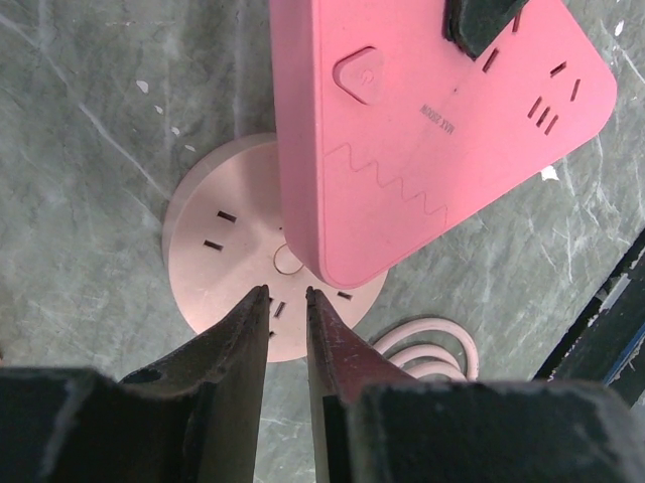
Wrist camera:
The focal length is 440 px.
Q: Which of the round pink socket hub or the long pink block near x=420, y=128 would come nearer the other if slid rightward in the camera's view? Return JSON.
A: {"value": "the round pink socket hub"}
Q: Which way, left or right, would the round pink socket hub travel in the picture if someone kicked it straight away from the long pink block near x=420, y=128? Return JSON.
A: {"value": "left"}
